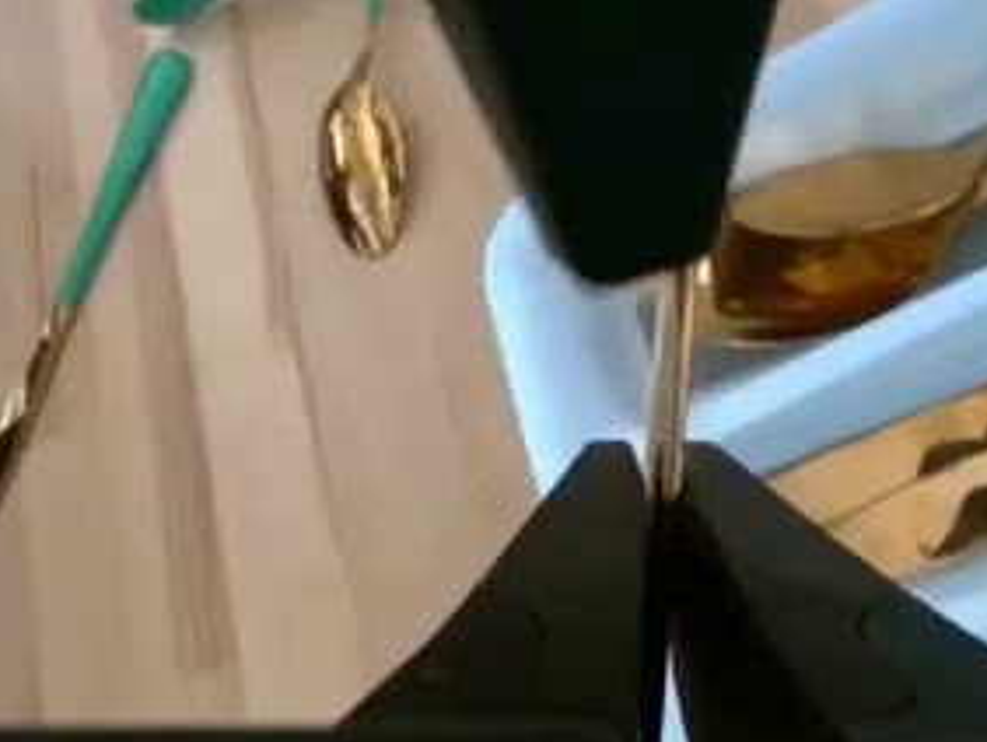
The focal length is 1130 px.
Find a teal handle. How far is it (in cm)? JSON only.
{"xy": [162, 85], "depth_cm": 41.6}
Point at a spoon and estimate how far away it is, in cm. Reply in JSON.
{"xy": [841, 232], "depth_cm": 25.0}
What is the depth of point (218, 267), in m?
0.388
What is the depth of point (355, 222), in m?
0.359
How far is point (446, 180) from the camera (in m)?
0.346
